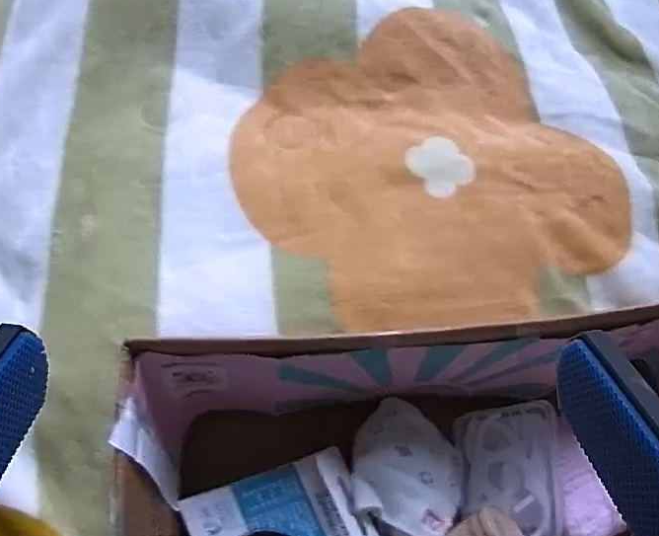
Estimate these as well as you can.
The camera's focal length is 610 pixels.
**Question:** How far apart are point <626, 398> and point <377, 477> in real space, point to point?
**Answer:** 23.7 cm

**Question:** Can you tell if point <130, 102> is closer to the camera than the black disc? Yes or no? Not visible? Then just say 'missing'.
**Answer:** missing

**Question:** For the log: distance between point <81, 40> and point <200, 355>?
**Answer:** 28.8 cm

**Question:** Do you have the patterned pouch in sight? Yes or no?
**Answer:** Yes

